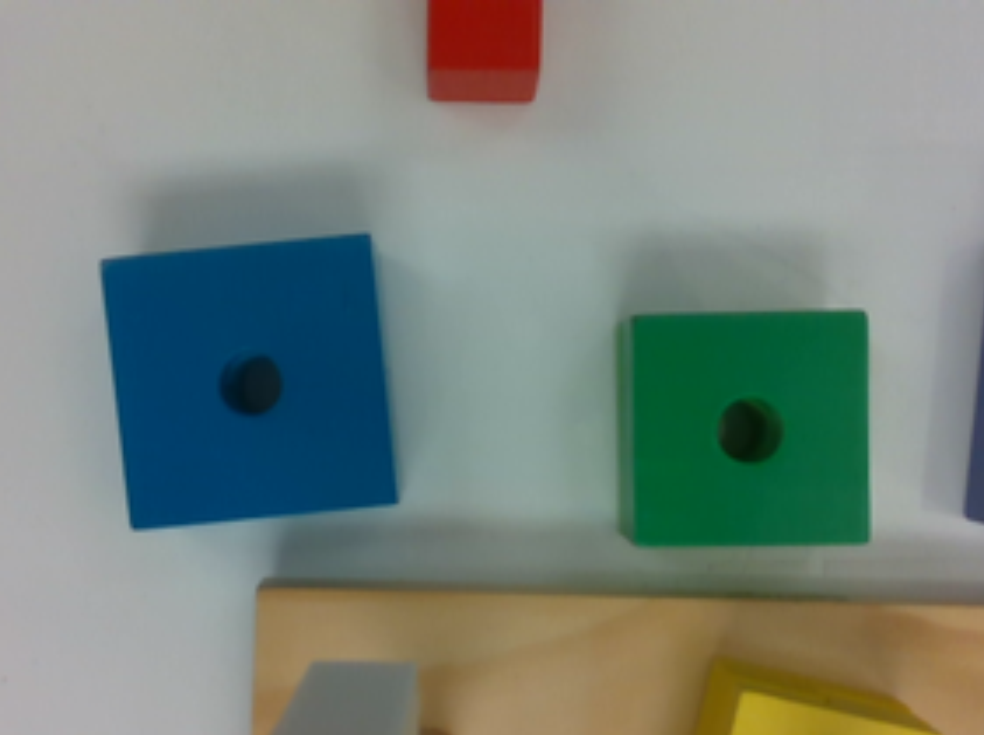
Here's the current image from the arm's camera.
[request] The blue block seen at (246, 348) is not as close as the green block seen at (744, 404) to which side edge of the photo, left or right?
[reply] right
[request] If I put my fingers on the left side of the blue block seen at (246, 348), from the camera's view, are they between the blue block seen at (246, 348) and the green block seen at (744, 404)?
[reply] no
